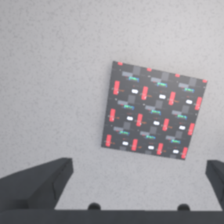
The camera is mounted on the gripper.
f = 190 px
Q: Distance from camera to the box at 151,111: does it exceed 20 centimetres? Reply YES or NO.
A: YES
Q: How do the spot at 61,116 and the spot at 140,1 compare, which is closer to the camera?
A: spot at 140,1
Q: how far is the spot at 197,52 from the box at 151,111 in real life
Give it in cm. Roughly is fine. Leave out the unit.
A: 16
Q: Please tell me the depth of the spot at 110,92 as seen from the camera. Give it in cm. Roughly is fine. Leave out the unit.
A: 40
